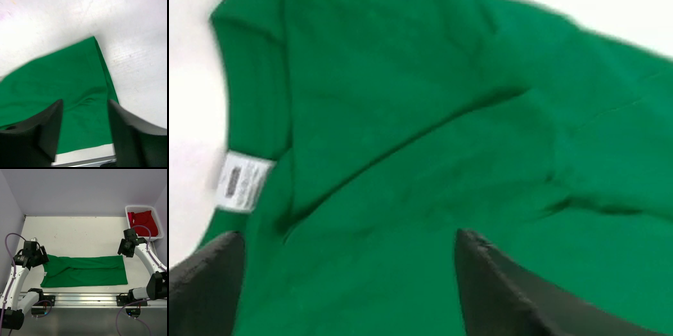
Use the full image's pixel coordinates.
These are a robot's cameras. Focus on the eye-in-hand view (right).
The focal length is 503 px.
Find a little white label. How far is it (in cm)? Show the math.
Location: (241, 181)
Opposite edges: (235, 211), (248, 156)
Size in the image = √((248 - 235)² + (211 - 156)²) = 57 px
Actual size ≈ 3.2 cm
Distance = focal length · actual size / size in the image = 503 · 3.2 / 57 = 28.2 cm
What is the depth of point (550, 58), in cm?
30.4
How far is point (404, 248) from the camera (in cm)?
31.7
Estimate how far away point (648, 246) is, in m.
0.364
